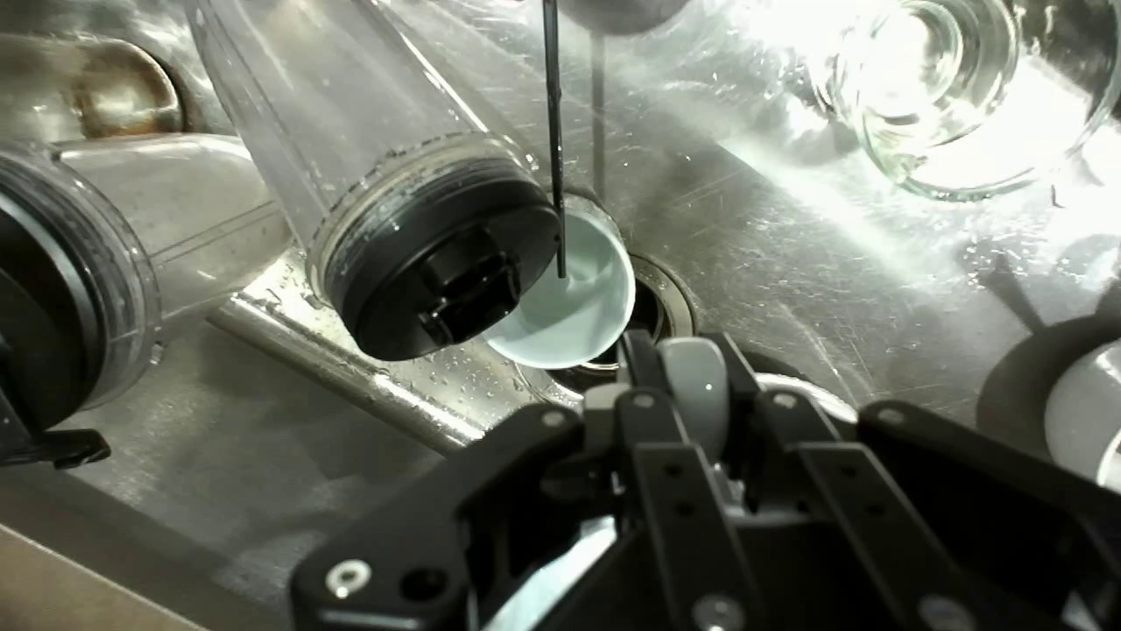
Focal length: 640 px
- Would the lens need a longer focus distance for the cup at (566, 322) than for the black lid at (430, 279)?
- yes
- Does the black lid at (430, 279) fall short of being as close to the camera as the cup at (566, 322)?
- no
